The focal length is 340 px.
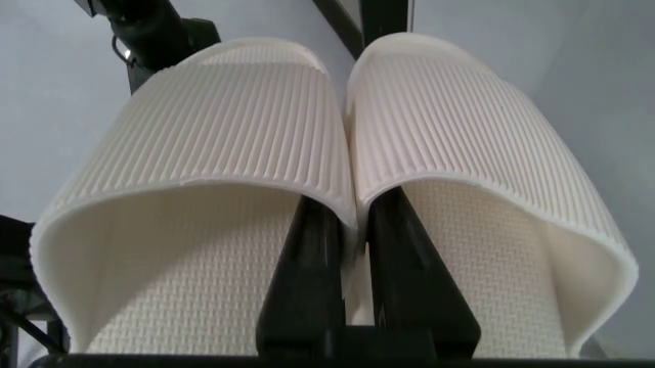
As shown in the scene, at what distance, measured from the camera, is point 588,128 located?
380mm

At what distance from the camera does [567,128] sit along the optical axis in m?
0.390

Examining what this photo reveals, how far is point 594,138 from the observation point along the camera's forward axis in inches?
14.78

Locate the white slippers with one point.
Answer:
(205, 133)

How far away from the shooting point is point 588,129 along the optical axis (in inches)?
14.95
